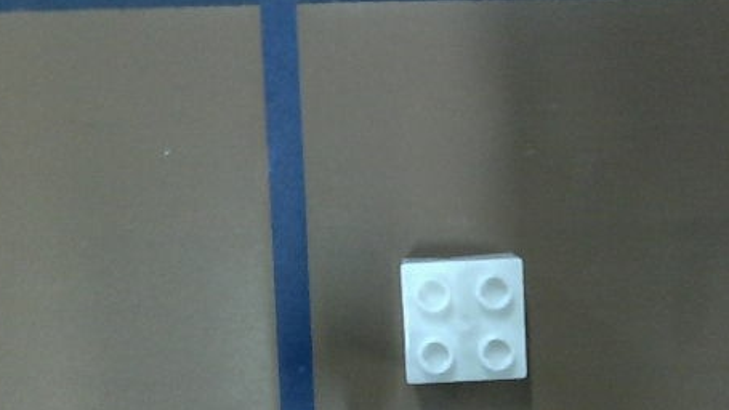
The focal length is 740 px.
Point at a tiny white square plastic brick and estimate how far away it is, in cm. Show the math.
Pixel: (463, 308)
Opposite edges: (461, 258), (467, 379)
Size in the image = sqrt((467 - 461)**2 + (379 - 258)**2) = 121 px
Real size ~ 3.1 cm
Depth = focal length * real size / size in the image = 740 * 3.1 / 121 = 19.0 cm
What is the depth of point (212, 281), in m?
0.195
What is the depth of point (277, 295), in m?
0.195
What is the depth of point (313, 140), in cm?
19.1
